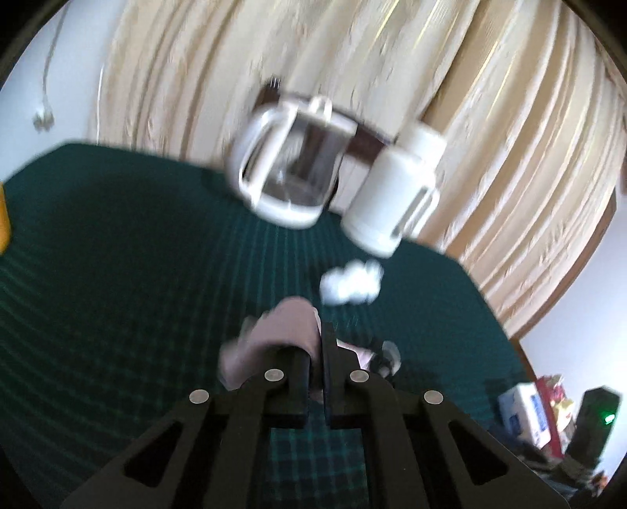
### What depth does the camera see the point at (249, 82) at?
15.1 in

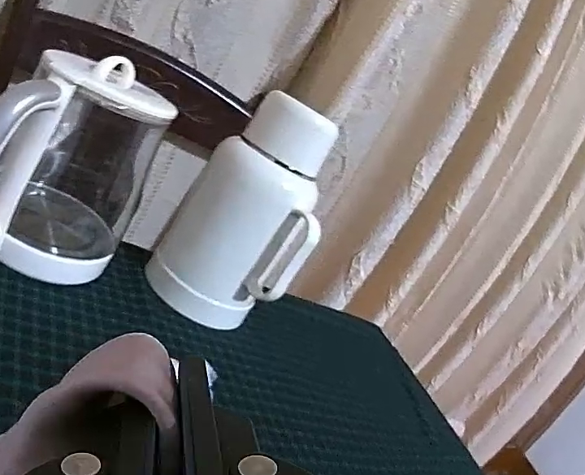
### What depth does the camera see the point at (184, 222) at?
19.9 in

